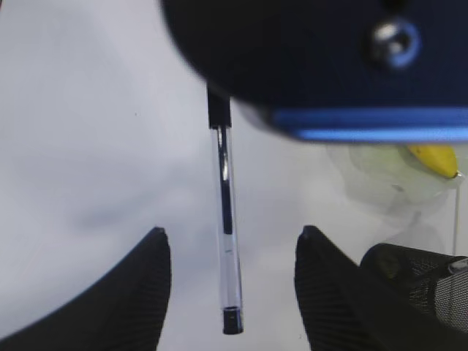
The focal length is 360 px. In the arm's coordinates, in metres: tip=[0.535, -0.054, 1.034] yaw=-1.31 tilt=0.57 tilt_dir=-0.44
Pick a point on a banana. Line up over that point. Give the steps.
Banana: at (437, 157)
Where the gripper would land: (131, 187)
Gap right in the image ≈ 0.350 m
Gap up in the image ≈ 0.028 m
Image right, in the arm's axes = (cos(yaw), sin(yaw)) = (cos(-1.31), sin(-1.31)) = (0.258, -0.966)
Image up, in the arm's axes = (-sin(yaw), cos(yaw)) = (0.966, 0.258)
Move = gap right * image right + gap up * image up = 0.350 * (0.258, -0.966) + 0.028 * (0.966, 0.258) = (0.117, -0.331) m
Target = tip + move = (0.535, -0.054) + (0.117, -0.331) = (0.652, -0.385) m
Length of the move = sqrt(0.117^2 + (-0.331)^2) = 0.351 m
Lined up before moving (within 0.02 m)? 0.351 >= 0.02, so no
